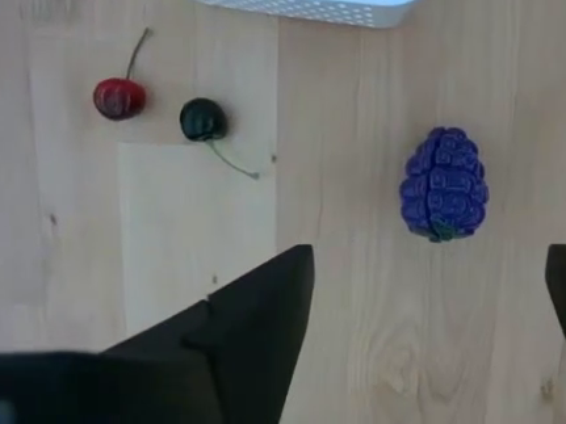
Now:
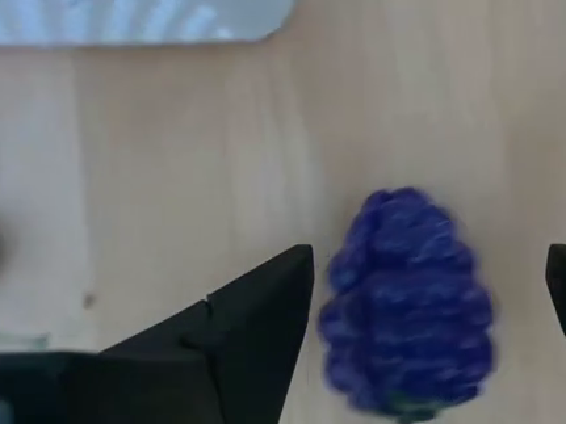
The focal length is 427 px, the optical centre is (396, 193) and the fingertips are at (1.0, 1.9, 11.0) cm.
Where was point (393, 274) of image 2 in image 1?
[443, 171]
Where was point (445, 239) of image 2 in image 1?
[472, 158]
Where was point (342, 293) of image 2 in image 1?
[413, 176]
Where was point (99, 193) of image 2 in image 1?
[285, 101]
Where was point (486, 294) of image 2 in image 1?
[487, 187]
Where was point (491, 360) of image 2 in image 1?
[482, 219]
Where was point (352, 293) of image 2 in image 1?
[421, 177]
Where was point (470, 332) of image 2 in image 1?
[476, 204]
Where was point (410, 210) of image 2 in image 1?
[456, 141]
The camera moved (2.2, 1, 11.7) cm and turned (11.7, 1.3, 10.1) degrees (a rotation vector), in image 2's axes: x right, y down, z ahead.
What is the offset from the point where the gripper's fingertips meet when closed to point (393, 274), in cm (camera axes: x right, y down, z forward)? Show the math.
Match in image 1: (443, 171)
Lens distortion: small
With the camera's turn undone = (443, 171) rotated by (-11.7, -1.3, -10.1) degrees = (437, 251)
Parallax in x = 437 - 393 = 44 px
Pixels from centre = 437 - 396 = 41 px
Depth = (focal length · move right - pixels from centre · move ahead) / parallax = (427 · 2.2 - 41 · 11.7) / 44 = (939.4 - 479.7) / 44 = 459.7 / 44 = 10.4 cm
Right of the camera = (x - centre x) · depth / focal length = (393 - 396) · 10.4 / 427 = -0.1 cm
Down from the camera = (y - centre y) · depth / focal length = (274 - 193) · 10.4 / 427 = 2.0 cm
From the fingertips = (right, down, depth) - fingertips = (-0.1, 2.0, 10.4) - (1.0, 1.9, 11.0) = (-1.1, 0.1, -0.6) cm
Is that point where the fingertips would close? yes
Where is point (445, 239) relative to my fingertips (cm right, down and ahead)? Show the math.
Match in image 1: (472, 158)
Lens distortion: small, but there's too little parallax to triangulate reliably
Estimated depth ≈ 11.4 cm
Right of the camera = (x - centre x) · depth / focal length = (445 - 396) · 11.4 / 427 = 1.3 cm
Down from the camera = (y - centre y) · depth / focal length = (239 - 193) · 11.4 / 427 = 1.2 cm
From the fingertips = (right, down, depth) - fingertips = (1.3, 1.2, 11.4) - (1.0, 1.9, 11.0) = (0.3, -0.7, 0.4) cm
Is that point where the fingertips would close? maybe
